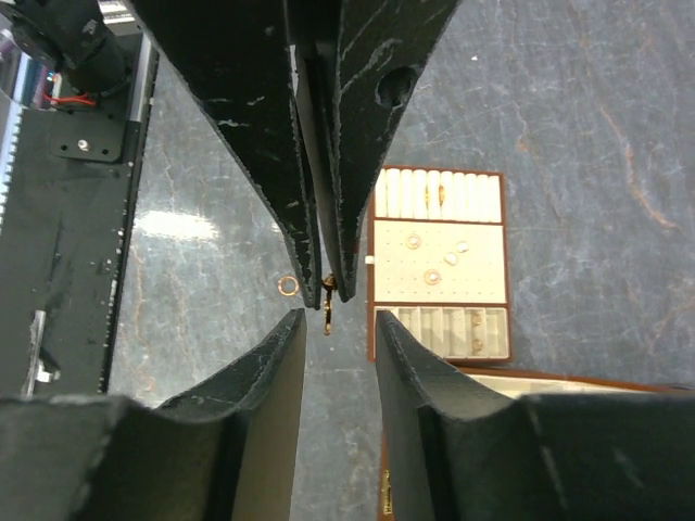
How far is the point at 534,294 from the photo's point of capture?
494 mm

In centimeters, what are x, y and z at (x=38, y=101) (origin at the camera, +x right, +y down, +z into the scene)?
(-32.8, -17.1, 44.9)

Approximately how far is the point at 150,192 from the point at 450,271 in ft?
1.089

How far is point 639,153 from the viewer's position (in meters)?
0.545

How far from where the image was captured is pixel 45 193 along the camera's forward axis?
1.415 ft

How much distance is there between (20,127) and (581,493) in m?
0.564

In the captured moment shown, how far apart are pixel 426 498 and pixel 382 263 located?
387mm

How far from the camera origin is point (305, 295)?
0.134 m

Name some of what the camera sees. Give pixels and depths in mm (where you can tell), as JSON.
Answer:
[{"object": "thin ring", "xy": [288, 286]}, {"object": "brown-framed cream tray", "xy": [483, 282], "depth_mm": 464}, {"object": "black rail", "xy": [65, 250], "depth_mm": 426}, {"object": "grey marbled table", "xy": [586, 130], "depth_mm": 539}]

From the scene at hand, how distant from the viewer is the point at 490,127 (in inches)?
20.48

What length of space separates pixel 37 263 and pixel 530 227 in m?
0.538

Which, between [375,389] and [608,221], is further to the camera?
[608,221]

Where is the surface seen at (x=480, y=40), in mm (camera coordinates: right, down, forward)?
(172, -282, 538)

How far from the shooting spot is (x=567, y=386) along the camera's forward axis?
41.9 cm

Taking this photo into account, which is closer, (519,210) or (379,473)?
(379,473)

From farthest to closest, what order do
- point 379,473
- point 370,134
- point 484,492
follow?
point 379,473 > point 370,134 > point 484,492

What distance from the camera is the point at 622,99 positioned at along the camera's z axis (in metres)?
0.555

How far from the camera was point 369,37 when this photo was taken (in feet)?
0.225
